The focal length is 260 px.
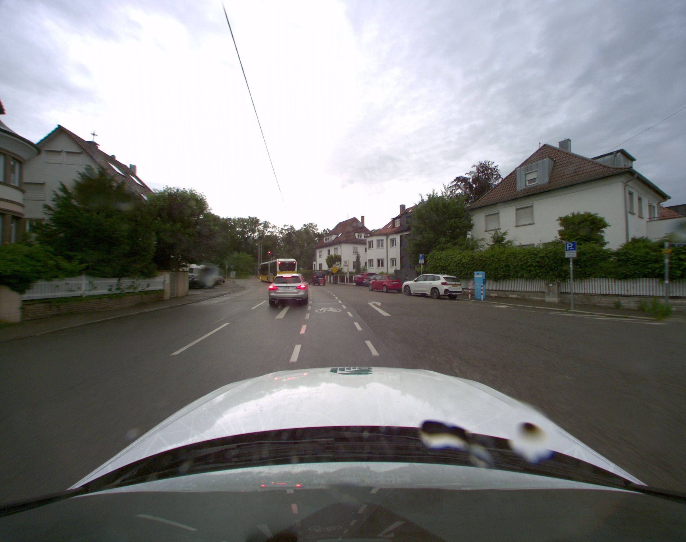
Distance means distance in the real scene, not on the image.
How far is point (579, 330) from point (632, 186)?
17754 millimetres

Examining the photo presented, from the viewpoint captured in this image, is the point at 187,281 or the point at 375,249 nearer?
the point at 187,281

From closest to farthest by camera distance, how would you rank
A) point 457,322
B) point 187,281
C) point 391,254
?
point 457,322 → point 187,281 → point 391,254

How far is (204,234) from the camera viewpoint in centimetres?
1846

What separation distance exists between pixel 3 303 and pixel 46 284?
1344 mm

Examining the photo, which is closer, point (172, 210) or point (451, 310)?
point (451, 310)

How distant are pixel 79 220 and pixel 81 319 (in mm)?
4639

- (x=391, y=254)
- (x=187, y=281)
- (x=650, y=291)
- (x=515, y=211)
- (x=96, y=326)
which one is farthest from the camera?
(x=391, y=254)

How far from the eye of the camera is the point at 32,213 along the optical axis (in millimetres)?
19025

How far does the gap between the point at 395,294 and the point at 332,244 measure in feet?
120

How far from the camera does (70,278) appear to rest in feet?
33.8

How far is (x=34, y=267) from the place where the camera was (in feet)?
29.2

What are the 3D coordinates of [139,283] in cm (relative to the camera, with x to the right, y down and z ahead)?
(-1105, 73, 1360)

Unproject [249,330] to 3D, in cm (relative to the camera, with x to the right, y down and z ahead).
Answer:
(-245, 150, 640)

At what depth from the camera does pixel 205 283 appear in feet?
86.2

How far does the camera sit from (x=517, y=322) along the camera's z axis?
7.45 meters

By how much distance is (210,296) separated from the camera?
17307mm

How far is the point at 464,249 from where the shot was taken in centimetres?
2033

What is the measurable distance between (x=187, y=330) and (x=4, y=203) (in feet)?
52.5

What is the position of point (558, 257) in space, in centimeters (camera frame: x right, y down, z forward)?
(1165, -67, 1423)

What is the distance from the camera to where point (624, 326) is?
7.38m

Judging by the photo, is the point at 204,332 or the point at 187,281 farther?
the point at 187,281

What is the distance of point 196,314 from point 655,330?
45.4ft
